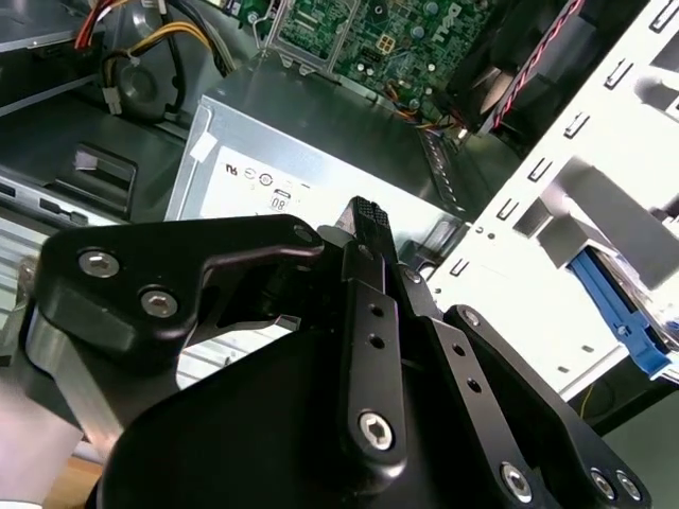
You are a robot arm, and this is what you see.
In terms of distance from the camera, does point column 283, row 186 exceed point column 172, row 105? Yes or no?
no
From this vantage point, how far off is point column 153, row 429? Answer in centimeters. Roughly is fine.
6
the camera and point column 347, row 39 less than 50 centimeters apart? Yes or no?
yes
what is distance of point column 493, row 337 to the camera
Answer in centimeters. Roughly is fine.
11
what's the real distance point column 153, row 429 to point column 347, row 39
Answer in centimeters. Roughly is fine.
30
How far is point column 292, row 142 from point column 516, row 33? Answer in centimeters. Roughly is fine.
12
Depth estimate for point column 292, row 142, please. Answer in centimeters. Roughly is fine.
20
